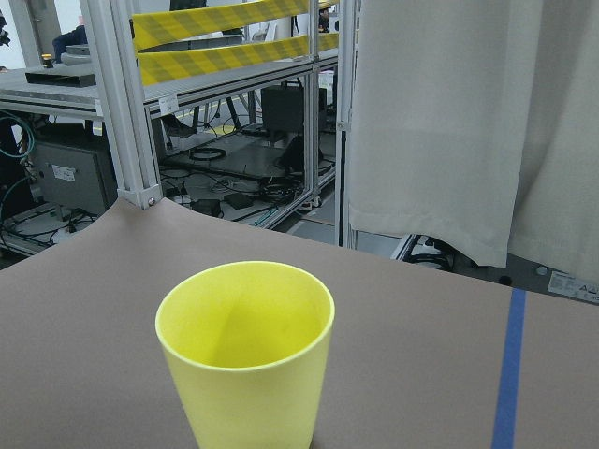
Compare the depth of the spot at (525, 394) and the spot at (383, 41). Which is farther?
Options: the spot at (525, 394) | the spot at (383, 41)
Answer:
the spot at (383, 41)
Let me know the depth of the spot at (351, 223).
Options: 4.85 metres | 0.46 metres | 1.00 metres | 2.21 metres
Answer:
1.00 metres
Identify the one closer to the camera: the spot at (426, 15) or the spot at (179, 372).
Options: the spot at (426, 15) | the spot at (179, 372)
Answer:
the spot at (179, 372)
